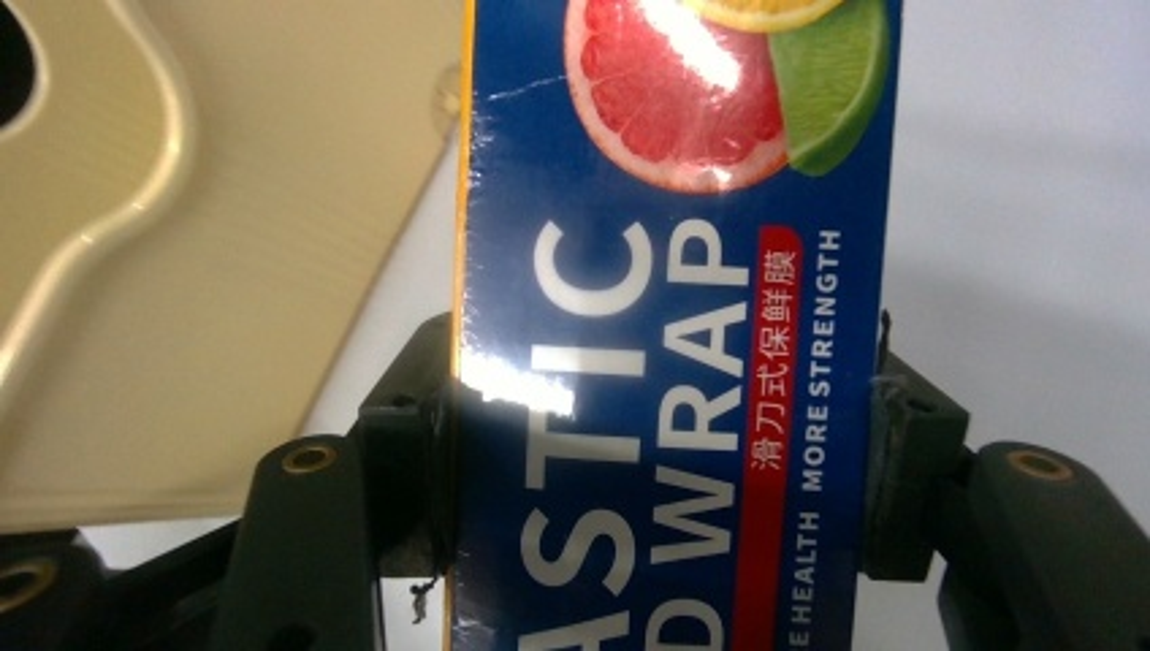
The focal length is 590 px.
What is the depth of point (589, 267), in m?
0.075
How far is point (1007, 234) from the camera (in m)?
0.222
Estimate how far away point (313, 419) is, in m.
0.358
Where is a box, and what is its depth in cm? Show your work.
Position in the image: (682, 123)
Opposite edges: (455, 317), (876, 332)
Size in the image = √((876 − 455)² + (332 − 317)²) = 421 px
Real size ≈ 5.3 cm
Distance = focal length × real size / size in the image = 590 × 5.3 / 421 = 7.4 cm
